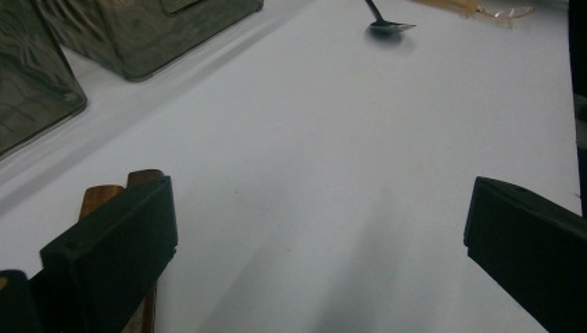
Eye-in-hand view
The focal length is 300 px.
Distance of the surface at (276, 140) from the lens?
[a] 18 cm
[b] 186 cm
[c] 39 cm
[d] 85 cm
a
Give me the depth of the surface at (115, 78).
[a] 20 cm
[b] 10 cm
a
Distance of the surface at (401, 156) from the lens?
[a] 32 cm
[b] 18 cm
b
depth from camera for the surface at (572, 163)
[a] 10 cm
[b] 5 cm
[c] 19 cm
c
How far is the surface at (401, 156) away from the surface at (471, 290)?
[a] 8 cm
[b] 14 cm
a
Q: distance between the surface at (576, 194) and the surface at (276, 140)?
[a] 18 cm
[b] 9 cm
a
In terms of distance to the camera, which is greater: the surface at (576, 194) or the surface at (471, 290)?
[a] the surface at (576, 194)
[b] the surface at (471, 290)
a
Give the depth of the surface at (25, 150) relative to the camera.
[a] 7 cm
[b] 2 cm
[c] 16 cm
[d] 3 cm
c
